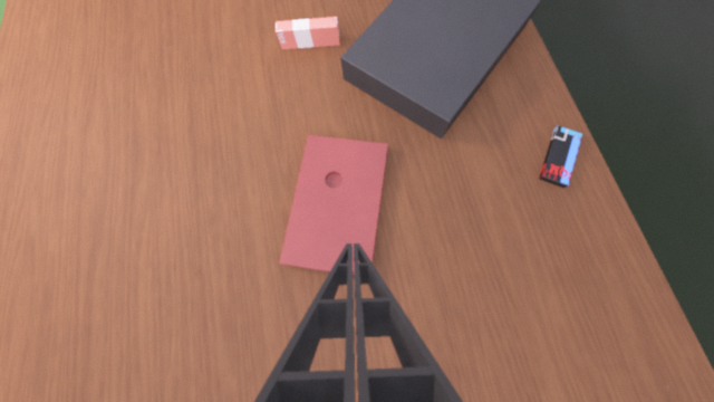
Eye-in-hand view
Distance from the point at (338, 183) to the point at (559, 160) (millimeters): 198
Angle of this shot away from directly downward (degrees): 16
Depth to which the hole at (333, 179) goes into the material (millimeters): 5
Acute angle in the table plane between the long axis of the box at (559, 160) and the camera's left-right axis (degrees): 65
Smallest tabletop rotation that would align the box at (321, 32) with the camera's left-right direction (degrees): 2
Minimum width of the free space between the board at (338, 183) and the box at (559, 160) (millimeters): 137
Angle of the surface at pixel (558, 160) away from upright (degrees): 90
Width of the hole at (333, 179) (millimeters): 16
